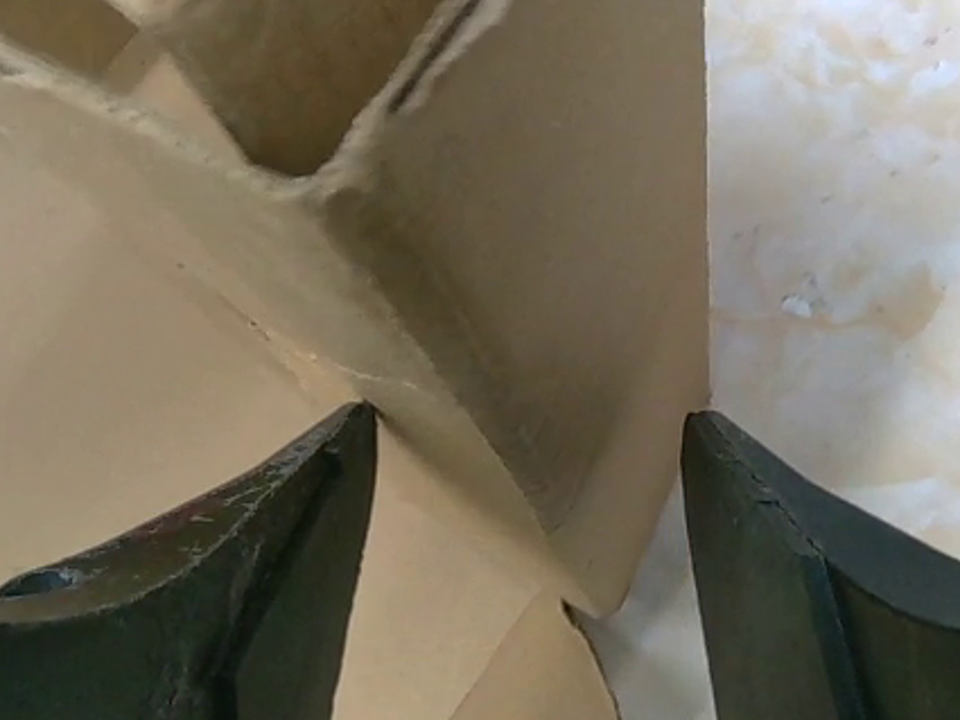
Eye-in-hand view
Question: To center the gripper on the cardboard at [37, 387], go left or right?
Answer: Left.

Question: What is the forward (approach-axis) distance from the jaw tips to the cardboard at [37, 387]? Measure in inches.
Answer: 3.7 inches.

